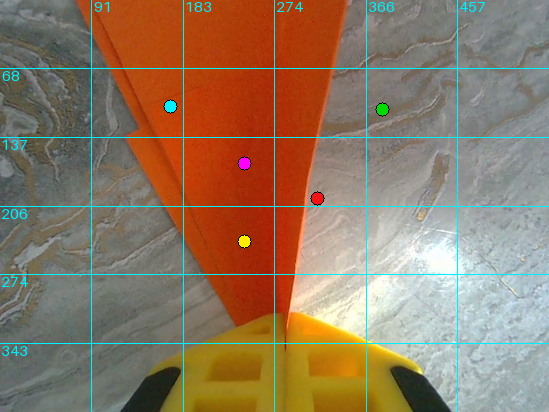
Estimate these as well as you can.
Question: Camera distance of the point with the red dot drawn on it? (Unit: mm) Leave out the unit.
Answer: 100

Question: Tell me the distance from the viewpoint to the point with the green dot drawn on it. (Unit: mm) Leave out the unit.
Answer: 106

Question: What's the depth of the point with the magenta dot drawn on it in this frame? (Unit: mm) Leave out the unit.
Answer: 95

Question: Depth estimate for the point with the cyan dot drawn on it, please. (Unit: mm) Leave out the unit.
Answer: 91

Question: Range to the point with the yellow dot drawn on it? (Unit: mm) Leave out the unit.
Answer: 94

